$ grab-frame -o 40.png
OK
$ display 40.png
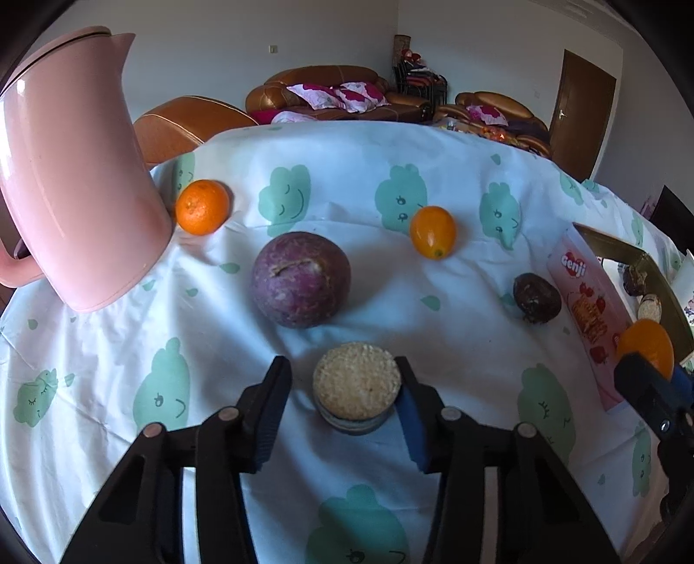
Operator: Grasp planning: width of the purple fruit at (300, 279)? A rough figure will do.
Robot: 2 inches
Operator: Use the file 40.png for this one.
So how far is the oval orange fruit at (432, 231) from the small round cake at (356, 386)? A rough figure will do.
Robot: 5 inches
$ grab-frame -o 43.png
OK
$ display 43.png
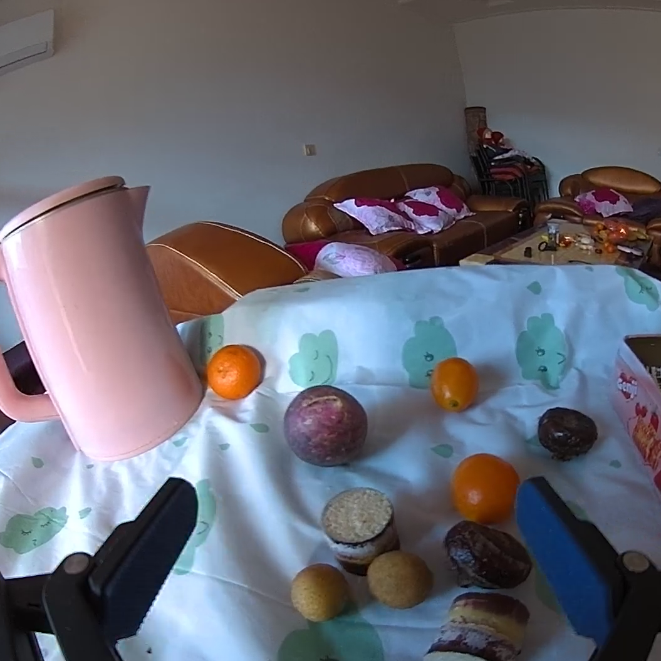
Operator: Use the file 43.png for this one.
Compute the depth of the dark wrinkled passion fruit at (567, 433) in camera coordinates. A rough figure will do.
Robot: 8 inches
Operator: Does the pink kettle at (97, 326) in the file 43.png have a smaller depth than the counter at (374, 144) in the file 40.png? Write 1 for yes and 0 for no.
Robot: 0
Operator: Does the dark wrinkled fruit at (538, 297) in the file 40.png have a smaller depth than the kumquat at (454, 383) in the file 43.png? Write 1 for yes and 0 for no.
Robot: 1
